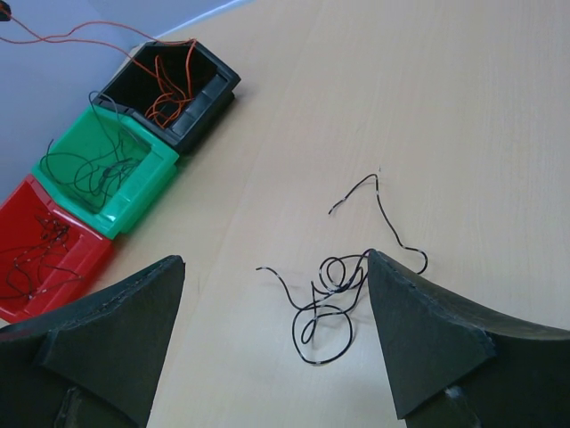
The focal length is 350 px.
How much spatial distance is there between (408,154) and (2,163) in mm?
723

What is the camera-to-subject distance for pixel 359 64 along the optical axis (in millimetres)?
377

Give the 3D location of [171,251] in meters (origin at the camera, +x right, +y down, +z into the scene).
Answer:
(-0.119, 0.037, 0.363)

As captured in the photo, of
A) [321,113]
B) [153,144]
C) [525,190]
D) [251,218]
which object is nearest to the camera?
[525,190]

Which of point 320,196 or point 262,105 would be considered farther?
point 262,105

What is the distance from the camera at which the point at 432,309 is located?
85mm

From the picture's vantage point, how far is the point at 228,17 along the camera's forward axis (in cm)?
62.0

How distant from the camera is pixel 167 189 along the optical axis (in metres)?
0.43

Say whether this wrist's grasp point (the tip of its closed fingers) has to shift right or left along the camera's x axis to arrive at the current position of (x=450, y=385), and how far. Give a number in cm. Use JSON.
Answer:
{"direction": "right", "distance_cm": 4.0}

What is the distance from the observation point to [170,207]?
15.93 inches

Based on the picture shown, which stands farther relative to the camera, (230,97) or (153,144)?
(230,97)

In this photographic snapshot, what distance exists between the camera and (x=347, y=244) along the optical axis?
0.886ft

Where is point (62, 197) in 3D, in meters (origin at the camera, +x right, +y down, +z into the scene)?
(-0.244, -0.021, 0.380)

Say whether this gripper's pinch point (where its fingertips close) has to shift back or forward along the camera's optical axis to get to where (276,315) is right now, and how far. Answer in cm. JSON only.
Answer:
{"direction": "forward", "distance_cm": 11.8}

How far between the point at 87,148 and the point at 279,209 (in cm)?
32.7

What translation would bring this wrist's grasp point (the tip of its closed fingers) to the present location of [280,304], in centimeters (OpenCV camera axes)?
(0.1, 4.8, 12.2)

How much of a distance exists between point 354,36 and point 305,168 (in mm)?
191

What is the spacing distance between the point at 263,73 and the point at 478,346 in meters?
0.46

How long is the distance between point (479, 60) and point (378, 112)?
94 millimetres

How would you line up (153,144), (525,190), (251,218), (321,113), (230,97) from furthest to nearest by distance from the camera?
(230,97)
(153,144)
(321,113)
(251,218)
(525,190)

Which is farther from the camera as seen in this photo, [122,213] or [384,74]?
[122,213]

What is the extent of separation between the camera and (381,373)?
0.699 ft

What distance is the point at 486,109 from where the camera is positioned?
0.896 feet

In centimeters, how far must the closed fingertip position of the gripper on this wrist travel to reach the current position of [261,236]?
16.8

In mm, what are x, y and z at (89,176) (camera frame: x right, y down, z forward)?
(-275, -56, 487)

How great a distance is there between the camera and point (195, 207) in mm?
383

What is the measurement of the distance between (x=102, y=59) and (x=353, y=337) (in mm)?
854
